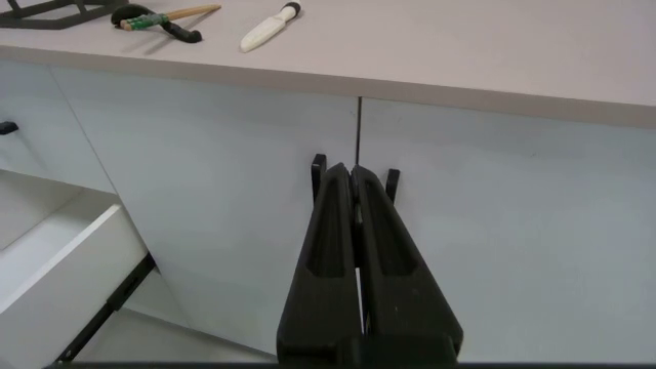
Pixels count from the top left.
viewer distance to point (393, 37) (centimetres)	40.2
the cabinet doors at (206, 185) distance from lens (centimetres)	46.5
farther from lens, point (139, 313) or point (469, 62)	point (139, 313)
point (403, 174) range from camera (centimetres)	36.5
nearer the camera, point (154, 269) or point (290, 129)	point (290, 129)
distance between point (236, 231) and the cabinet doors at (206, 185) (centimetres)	9.2
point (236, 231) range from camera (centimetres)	51.6
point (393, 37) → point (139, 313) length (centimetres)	96.3
